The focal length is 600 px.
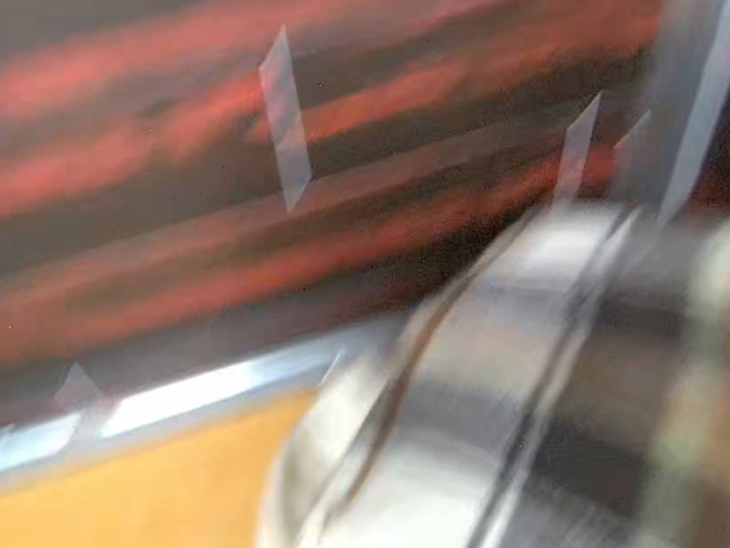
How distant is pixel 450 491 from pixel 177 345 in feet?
0.986

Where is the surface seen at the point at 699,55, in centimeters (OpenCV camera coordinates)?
(22.3, -13.8, 43.8)

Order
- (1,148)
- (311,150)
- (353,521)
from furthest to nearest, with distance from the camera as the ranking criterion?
(311,150), (1,148), (353,521)

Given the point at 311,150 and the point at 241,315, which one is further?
the point at 241,315

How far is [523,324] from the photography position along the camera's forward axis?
0.317 metres

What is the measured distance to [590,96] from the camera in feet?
1.524

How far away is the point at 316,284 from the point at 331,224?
0.059 meters

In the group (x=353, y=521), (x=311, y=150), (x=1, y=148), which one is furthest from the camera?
(x=311, y=150)

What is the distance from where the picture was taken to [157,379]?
1.652ft

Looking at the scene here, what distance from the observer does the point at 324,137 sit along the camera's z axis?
15.96 inches

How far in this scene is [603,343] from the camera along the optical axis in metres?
0.299

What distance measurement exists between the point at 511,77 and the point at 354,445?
0.872ft

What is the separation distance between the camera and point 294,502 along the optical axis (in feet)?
0.984

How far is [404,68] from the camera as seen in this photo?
15.52 inches

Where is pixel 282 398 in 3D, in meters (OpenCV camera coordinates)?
(-0.072, 0.099, 0.501)

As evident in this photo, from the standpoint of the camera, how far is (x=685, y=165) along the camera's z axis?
1.597ft

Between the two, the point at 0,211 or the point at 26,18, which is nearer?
the point at 26,18

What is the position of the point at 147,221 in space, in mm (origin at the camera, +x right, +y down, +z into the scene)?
(-152, -34, 397)

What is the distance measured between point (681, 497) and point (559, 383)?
62 mm

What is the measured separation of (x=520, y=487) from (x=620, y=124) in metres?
0.330

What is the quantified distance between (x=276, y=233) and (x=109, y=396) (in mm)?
209

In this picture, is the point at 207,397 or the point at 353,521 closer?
the point at 353,521

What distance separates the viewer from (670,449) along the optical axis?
26.0 centimetres
